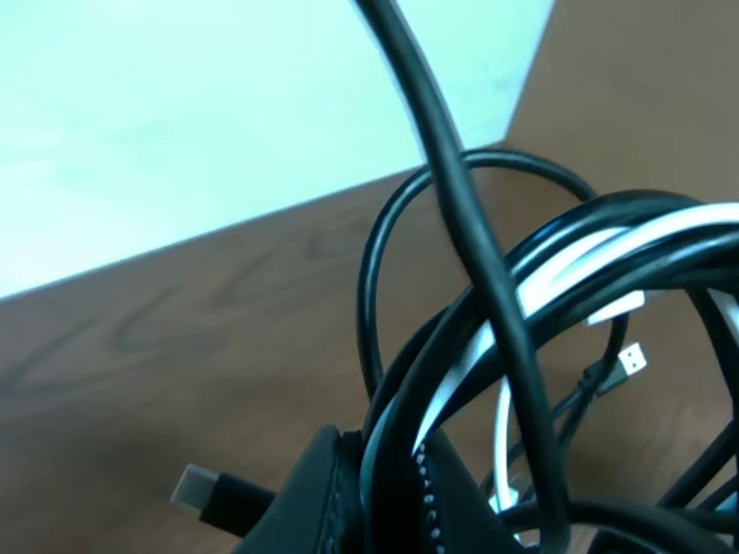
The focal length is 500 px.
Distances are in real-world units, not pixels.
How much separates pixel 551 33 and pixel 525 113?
0.144 metres

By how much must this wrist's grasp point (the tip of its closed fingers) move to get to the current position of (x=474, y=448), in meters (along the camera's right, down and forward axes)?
(0.096, 0.124, 0.361)

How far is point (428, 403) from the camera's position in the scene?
3.32 inches

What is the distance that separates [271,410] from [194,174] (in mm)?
270

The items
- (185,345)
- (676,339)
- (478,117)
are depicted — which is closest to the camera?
(185,345)

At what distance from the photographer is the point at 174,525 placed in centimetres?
35.8

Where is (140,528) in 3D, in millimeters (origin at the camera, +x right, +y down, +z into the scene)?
(-160, 177, 352)

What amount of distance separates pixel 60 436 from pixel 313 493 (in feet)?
1.337

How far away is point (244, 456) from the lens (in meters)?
0.408

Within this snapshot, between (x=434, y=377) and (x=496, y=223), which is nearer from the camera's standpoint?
(x=434, y=377)

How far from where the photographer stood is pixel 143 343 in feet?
1.540

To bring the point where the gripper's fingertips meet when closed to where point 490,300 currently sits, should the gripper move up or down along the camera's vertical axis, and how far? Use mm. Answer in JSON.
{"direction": "up", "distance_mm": 30}

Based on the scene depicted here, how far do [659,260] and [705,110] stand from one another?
2.691 feet

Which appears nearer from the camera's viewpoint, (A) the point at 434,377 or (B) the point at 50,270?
(A) the point at 434,377

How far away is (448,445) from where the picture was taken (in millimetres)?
83

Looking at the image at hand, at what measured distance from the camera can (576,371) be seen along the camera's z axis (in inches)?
21.88

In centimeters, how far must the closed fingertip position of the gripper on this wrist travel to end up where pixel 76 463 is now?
37.3

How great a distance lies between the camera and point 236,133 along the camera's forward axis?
550mm

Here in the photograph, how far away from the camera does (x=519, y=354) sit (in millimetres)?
77

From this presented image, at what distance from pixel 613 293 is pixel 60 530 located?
15.60 inches

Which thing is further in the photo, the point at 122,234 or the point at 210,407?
the point at 122,234

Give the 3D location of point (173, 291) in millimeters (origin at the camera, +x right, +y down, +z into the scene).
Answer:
(-205, 15, 526)

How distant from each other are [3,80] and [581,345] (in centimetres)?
61.1

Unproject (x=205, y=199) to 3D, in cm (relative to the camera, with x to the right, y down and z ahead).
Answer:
(-18.6, -8.9, 57.4)

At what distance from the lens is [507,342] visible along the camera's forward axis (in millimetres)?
77

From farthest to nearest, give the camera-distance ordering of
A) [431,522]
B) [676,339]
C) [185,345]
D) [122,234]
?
1. [676,339]
2. [122,234]
3. [185,345]
4. [431,522]

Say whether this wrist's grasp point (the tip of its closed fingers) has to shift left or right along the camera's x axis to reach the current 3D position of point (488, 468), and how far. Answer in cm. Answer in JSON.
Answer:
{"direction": "right", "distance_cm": 10.5}
